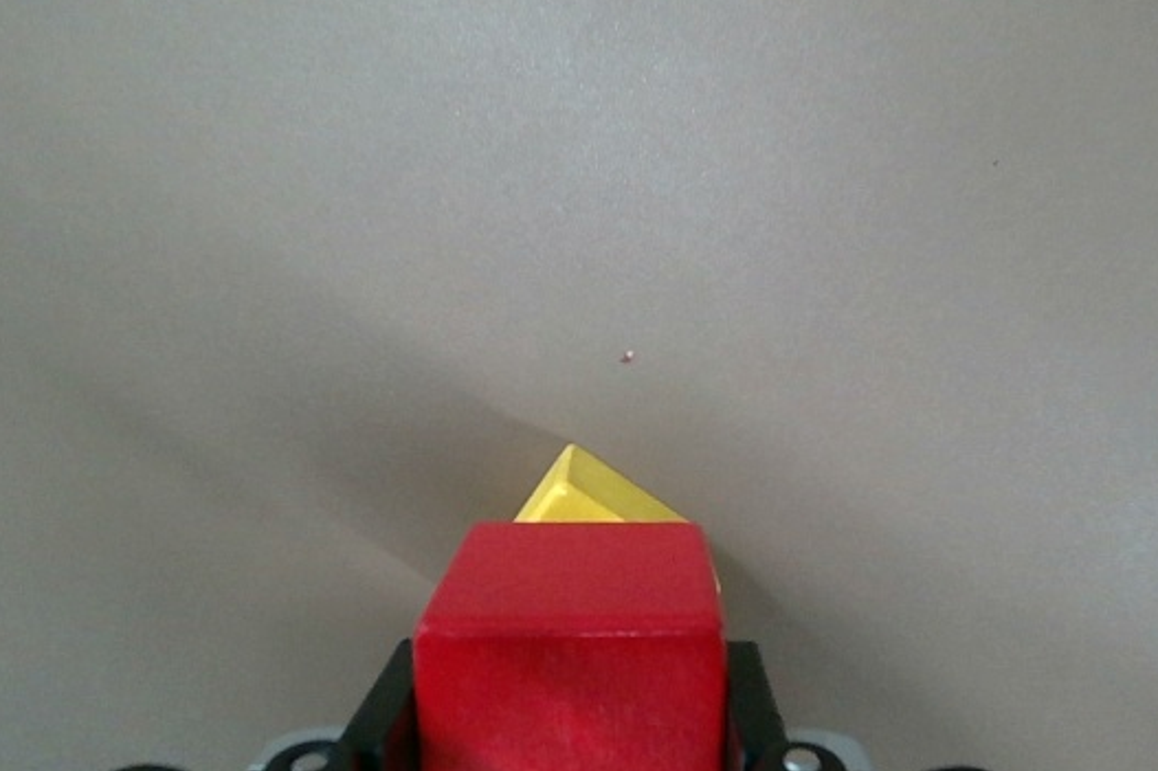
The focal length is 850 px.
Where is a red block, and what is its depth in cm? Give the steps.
Pixel: (568, 640)
Endpoints: (418, 702), (724, 702)
Span in the image = 724 - 418 = 306 px
Physical span ~ 4.9 cm
Distance from the camera = focal length * physical span / span in the image = 850 * 4.9 / 306 = 13.6 cm
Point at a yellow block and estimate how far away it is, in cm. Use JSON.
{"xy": [576, 488], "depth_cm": 21.9}
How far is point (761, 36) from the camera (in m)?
0.239
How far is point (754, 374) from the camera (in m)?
0.250
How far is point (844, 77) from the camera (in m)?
0.241
